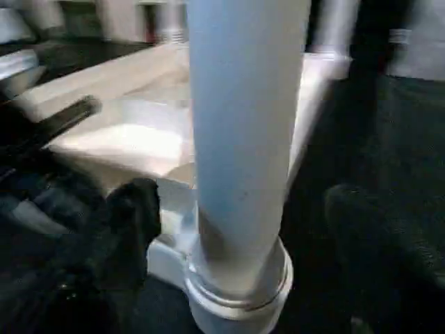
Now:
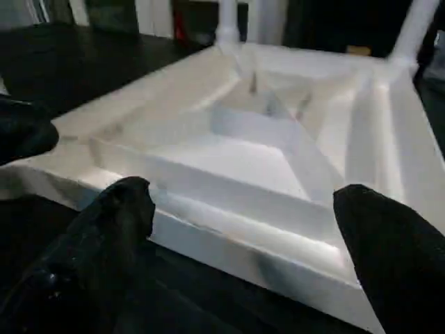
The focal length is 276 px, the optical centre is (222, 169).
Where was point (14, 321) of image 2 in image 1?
on the gripper
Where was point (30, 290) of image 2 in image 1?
on the gripper
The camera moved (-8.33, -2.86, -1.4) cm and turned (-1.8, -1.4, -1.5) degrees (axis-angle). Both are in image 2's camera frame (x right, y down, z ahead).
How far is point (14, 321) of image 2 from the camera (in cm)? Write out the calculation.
Match in image 1: it moves with the camera, so can't triangulate
Depth ≈ 5.2 cm
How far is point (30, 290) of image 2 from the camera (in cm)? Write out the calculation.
Match in image 1: it moves with the camera, so can't triangulate
Depth ≈ 5.4 cm
